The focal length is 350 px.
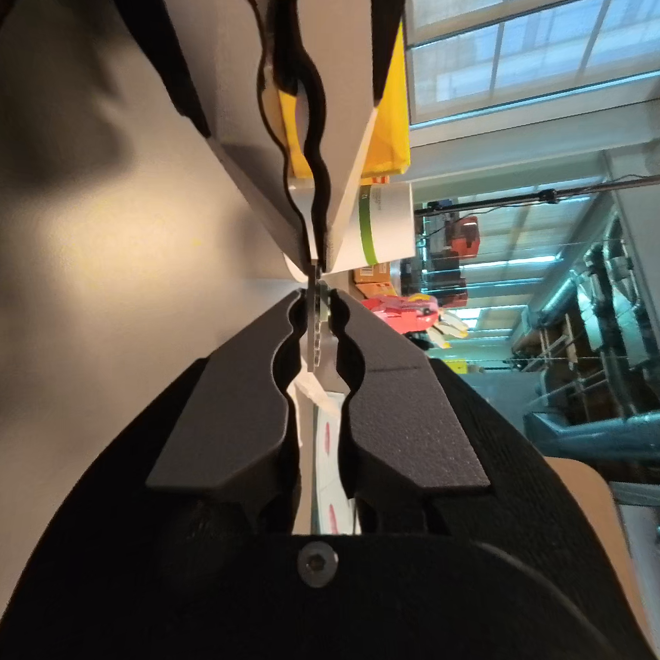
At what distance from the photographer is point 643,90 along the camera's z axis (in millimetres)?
2944

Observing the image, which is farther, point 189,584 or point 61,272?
point 61,272

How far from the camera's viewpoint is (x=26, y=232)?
0.105 metres

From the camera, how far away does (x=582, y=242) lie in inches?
173.32

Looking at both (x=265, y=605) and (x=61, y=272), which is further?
(x=61, y=272)

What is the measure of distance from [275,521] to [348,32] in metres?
0.265

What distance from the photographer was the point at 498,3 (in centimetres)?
244.7

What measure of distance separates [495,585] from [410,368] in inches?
2.00

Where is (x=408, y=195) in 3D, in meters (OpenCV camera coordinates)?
(0.062, -0.109, 0.278)

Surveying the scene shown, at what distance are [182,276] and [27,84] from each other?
8.7 cm

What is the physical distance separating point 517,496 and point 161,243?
6.47 inches

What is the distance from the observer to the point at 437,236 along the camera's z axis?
12.647ft

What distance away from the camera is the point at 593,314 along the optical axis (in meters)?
4.237

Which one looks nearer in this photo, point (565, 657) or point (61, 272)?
point (565, 657)

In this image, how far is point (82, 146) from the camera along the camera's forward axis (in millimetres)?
124

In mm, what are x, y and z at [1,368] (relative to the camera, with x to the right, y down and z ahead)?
(-95, 11, 97)

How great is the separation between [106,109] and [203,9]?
0.207 ft

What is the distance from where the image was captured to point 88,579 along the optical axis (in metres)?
0.052

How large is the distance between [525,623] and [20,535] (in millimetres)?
130

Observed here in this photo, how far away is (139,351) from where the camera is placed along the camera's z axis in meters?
0.145

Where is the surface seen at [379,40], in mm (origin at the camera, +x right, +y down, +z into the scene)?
(16, -96, 113)
